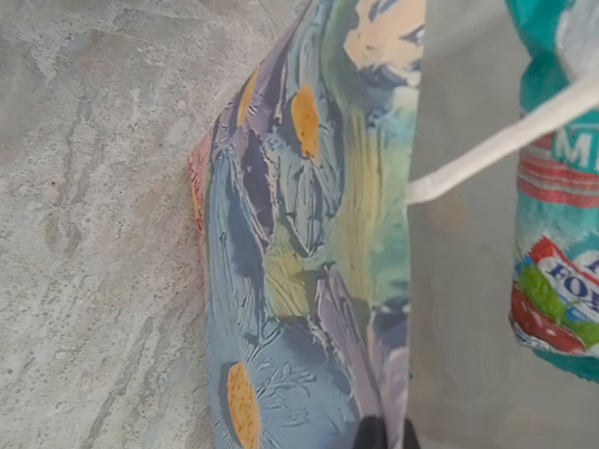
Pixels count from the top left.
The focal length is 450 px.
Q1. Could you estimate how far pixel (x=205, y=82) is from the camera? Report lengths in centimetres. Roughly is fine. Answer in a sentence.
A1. Pixel (x=205, y=82) appears at a camera distance of 36cm.

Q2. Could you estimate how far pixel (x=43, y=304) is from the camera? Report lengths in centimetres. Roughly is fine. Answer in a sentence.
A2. Pixel (x=43, y=304) appears at a camera distance of 30cm.

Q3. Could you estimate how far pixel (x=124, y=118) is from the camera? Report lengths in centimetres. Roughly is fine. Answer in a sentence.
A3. Pixel (x=124, y=118) appears at a camera distance of 33cm.

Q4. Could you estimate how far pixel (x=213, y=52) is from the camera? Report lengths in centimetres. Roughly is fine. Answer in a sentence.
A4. Pixel (x=213, y=52) appears at a camera distance of 36cm.

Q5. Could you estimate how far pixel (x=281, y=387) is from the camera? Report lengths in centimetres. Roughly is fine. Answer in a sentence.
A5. Pixel (x=281, y=387) appears at a camera distance of 15cm.

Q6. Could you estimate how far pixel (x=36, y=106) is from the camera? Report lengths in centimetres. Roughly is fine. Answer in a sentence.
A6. Pixel (x=36, y=106) appears at a camera distance of 32cm.

